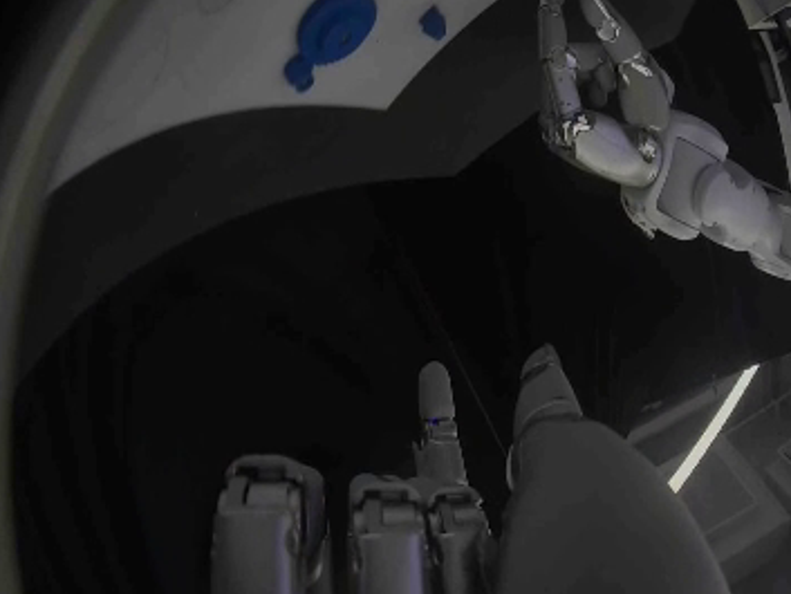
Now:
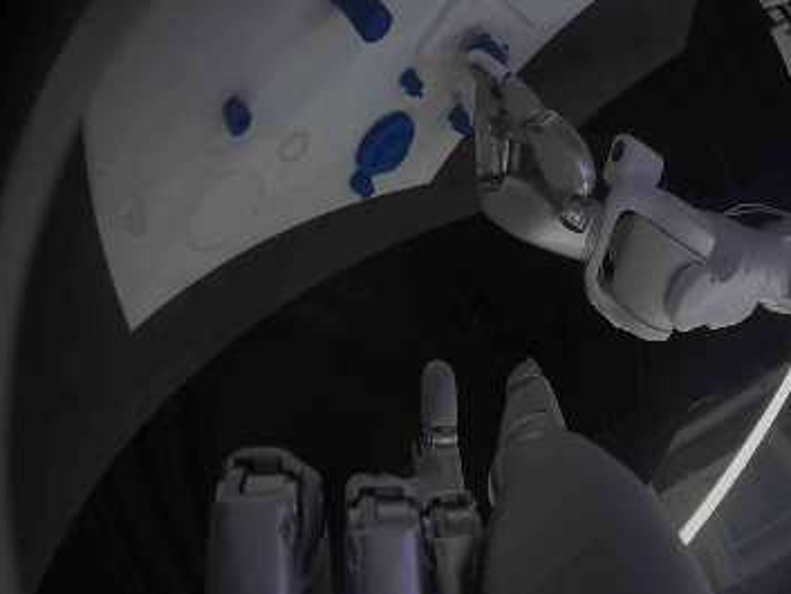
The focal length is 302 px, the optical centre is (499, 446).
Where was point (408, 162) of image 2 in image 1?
[362, 63]
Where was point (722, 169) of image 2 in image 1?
hidden
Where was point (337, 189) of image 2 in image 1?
[268, 75]
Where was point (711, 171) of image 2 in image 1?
hidden
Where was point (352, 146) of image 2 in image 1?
[294, 16]
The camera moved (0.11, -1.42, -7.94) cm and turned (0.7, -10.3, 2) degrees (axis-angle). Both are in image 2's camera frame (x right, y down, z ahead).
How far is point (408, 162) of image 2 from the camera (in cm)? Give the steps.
Match in image 1: (362, 63)
Lens distortion: too large to triangulate
Estimated depth: about 28.7 cm
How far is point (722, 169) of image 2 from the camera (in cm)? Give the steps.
Match in image 1: hidden, so can't triangulate
Estimated depth: about 80.6 cm
